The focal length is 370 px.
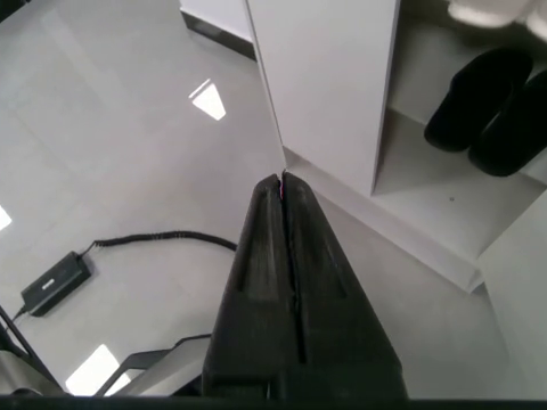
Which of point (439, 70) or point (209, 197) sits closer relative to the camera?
point (439, 70)

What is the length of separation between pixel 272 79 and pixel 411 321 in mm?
654

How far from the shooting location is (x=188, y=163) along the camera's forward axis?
1220mm

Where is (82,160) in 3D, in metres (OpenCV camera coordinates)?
(-0.702, -0.166, 1.324)

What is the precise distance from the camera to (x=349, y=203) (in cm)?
105.0

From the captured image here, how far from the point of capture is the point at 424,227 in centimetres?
84.4

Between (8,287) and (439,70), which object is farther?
(8,287)

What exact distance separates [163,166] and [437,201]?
84.1cm

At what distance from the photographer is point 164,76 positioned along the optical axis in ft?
4.614

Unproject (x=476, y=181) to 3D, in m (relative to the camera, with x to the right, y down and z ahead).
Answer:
(0.454, -0.053, 0.852)

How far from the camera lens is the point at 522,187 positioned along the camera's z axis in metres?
0.817

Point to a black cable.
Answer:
[154,236]

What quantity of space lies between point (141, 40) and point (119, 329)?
1.153 m

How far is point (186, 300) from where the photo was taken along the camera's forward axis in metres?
1.044

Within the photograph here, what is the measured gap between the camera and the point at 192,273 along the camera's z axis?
3.516ft

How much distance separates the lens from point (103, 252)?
1.156 metres

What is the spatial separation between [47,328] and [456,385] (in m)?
1.112

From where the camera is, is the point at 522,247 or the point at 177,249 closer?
the point at 522,247
